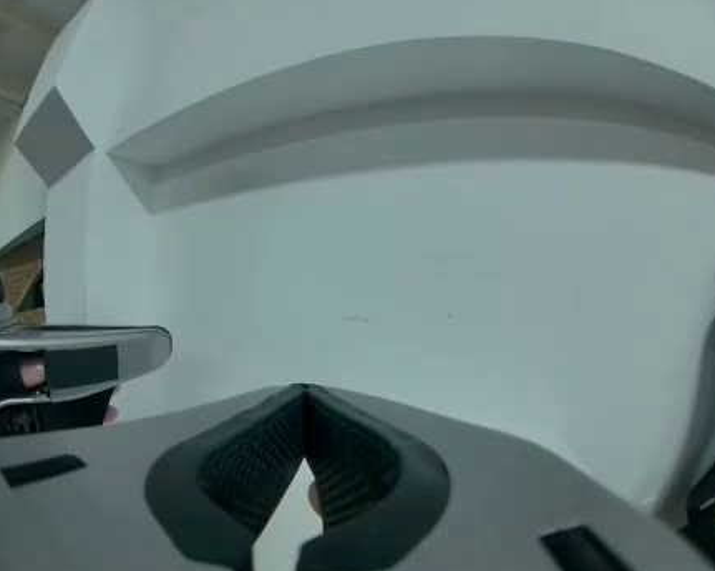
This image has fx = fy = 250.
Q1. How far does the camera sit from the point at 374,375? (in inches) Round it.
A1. around 19 inches

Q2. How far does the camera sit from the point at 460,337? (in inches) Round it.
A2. around 17 inches

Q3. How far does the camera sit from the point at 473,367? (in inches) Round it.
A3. around 17 inches

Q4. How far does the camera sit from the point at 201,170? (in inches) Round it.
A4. around 20 inches

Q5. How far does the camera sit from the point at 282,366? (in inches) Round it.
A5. around 20 inches

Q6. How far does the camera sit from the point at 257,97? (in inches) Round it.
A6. around 14 inches

